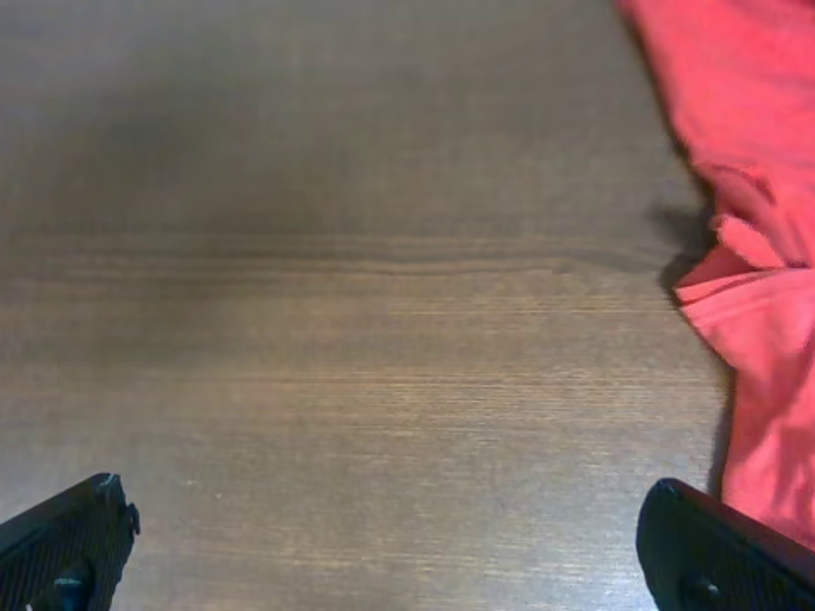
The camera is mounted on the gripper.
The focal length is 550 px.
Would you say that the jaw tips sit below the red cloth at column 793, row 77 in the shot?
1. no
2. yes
2
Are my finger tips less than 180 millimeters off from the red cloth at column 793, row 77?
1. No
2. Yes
1
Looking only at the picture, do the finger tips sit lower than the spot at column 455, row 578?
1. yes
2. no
2
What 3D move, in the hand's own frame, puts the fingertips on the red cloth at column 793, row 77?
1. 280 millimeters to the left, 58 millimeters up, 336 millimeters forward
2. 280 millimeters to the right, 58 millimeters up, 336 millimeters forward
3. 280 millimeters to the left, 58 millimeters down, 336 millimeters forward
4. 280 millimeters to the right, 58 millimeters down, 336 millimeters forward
2
